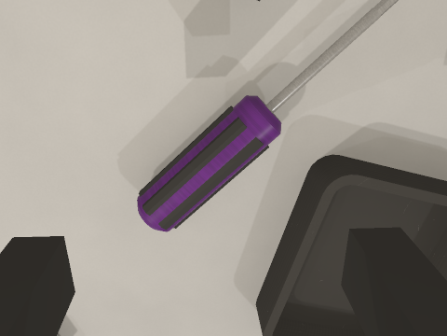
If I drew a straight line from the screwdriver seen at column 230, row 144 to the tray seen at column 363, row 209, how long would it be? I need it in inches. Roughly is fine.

around 3 in

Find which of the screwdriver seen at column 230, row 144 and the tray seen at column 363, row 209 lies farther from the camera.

the tray

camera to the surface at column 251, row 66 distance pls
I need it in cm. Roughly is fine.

around 15 cm

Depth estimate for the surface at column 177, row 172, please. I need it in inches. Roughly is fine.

around 6 in

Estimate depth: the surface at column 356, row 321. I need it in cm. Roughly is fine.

around 21 cm

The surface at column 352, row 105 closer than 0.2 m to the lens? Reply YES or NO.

YES

